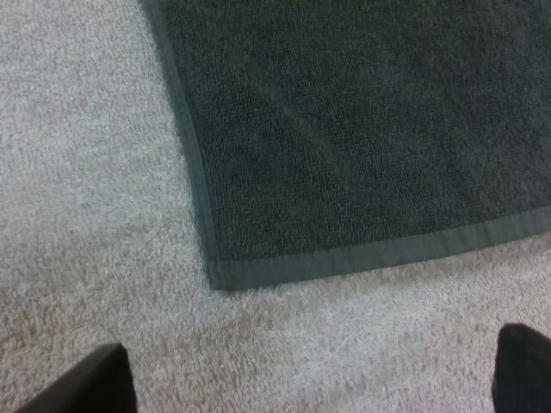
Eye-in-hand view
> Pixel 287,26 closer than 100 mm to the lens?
no
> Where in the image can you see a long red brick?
not in this picture
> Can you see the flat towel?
yes
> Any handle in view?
no
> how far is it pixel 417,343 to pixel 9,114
186 mm
